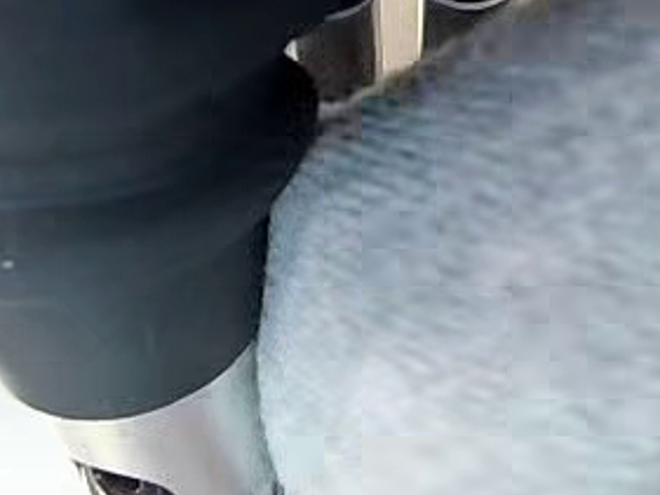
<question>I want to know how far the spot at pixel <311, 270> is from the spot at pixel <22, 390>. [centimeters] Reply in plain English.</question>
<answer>roughly 3.0 cm</answer>
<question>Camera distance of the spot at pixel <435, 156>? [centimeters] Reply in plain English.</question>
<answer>Its depth is about 6.5 cm.</answer>
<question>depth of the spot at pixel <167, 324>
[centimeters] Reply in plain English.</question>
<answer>Roughly 6.6 cm from the viewpoint.</answer>
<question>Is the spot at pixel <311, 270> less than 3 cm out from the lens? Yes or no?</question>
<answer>No</answer>
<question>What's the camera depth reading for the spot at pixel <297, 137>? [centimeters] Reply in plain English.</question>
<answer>Depth: 6.1 cm.</answer>
